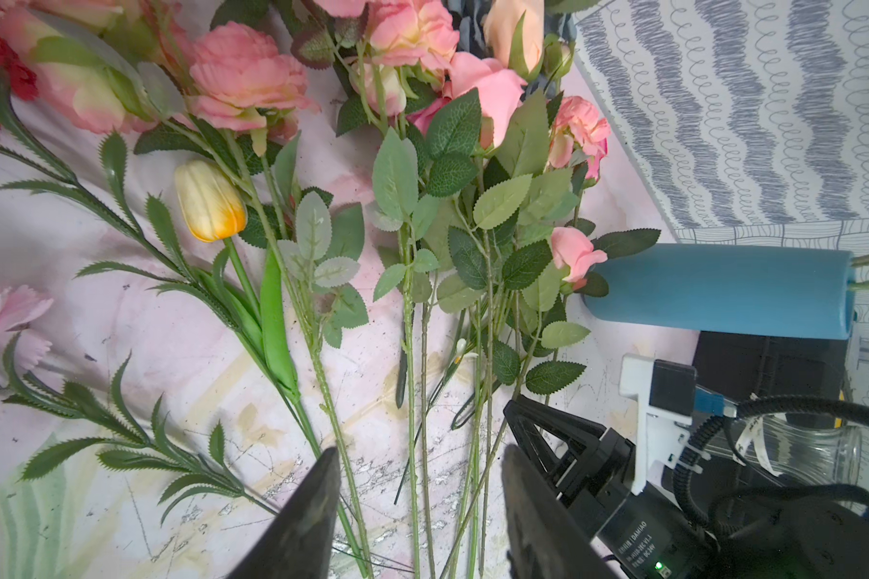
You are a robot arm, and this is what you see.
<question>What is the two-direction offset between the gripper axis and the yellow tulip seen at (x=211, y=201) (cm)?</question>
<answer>12.0 cm left / 4.2 cm up</answer>
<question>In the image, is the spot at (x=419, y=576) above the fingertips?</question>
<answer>No</answer>
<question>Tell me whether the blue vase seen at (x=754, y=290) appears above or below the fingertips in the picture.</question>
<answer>Above</answer>
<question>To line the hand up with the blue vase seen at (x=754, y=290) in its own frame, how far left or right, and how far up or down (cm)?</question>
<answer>30.3 cm right / 5.2 cm down</answer>
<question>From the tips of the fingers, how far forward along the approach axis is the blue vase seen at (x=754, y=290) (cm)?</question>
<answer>About 19.6 cm</answer>
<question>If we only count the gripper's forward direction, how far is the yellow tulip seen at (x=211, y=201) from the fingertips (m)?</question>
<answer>About 0.122 m</answer>
